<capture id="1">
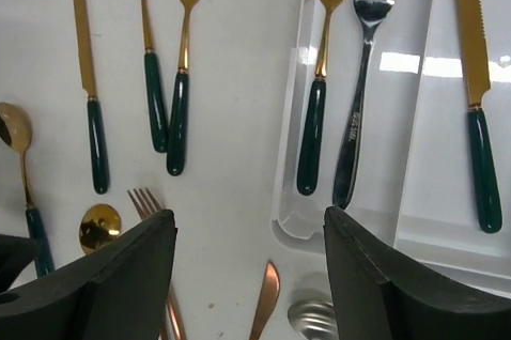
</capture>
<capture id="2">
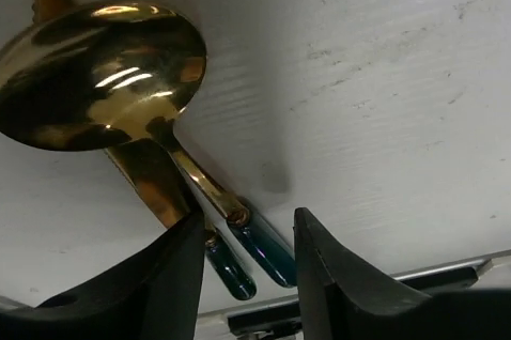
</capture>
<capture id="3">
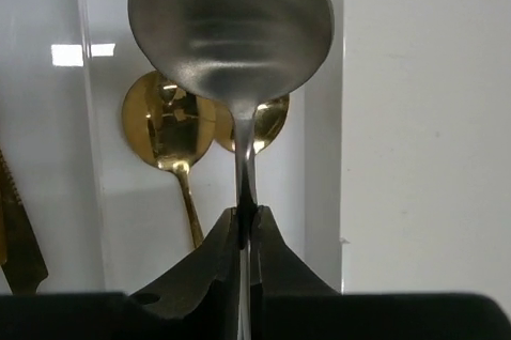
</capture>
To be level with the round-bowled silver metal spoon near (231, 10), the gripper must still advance 0.028 m.
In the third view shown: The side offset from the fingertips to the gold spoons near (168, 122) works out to 0.036 m left.
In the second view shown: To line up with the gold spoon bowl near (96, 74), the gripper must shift left.
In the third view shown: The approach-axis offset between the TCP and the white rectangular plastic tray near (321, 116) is 0.067 m.
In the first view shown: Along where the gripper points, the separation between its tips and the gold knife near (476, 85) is 0.132 m.
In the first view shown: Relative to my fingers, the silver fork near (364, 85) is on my right.
